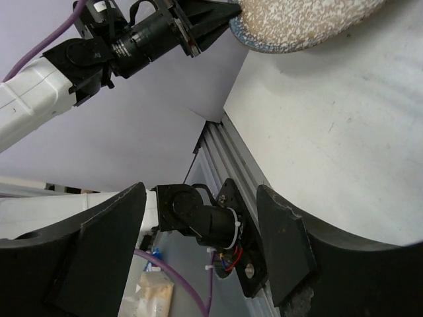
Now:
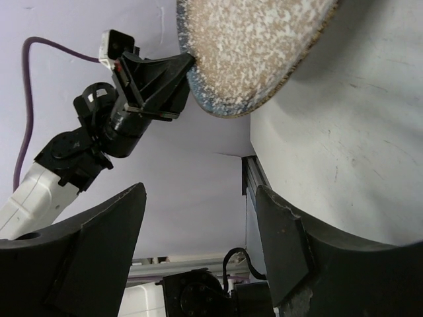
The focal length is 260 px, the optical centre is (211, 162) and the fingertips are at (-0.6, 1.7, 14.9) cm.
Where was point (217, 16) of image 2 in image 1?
out of view
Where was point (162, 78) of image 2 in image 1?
[208, 14]
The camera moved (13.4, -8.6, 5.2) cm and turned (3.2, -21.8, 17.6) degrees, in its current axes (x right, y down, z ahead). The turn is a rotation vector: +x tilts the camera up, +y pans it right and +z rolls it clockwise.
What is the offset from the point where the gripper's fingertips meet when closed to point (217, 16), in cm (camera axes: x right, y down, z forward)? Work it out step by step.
Same point in image 1: out of view, so can't triangulate
Depth by eye ≈ 24.5 cm
Right of the camera ≈ 0.5 cm
Down from the camera ≈ -14.0 cm
From the fingertips = (right, down, depth) - fingertips = (0.5, -14.0, 24.5) - (-0.6, 1.7, 14.9) = (1.1, -15.7, 9.6) cm
Would closing now pinch that exact spot? no
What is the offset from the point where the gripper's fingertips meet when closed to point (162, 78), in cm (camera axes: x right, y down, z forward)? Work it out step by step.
Same point in image 1: (208, 14)
Lens distortion: small
Corrected for the turn = (208, 14) rotated by (-3.2, 21.8, -17.6) degrees = (264, 20)
Shift in x = 264 - 162 = 102 px
Pixels from centre = 264 - 211 = 53 px
Depth = (focal length × move right - pixels from centre × move ahead) / shift = (260 × 13.4 - 53 × 5.2) / 102 = (3484 - 275.6) / 102 = 3208.4 / 102 = 31.5 cm
Right of the camera = (x - centre x) × depth / focal length = (162 - 211) × 31.5 / 260 = -5.9 cm
Down from the camera = (y - centre y) × depth / focal length = (78 - 162) × 31.5 / 260 = -10.2 cm
From the fingertips = (right, down, depth) - fingertips = (-5.9, -10.2, 31.5) - (-0.6, 1.7, 14.9) = (-5.3, -11.9, 16.6) cm
Would closing now pinch that exact spot? no
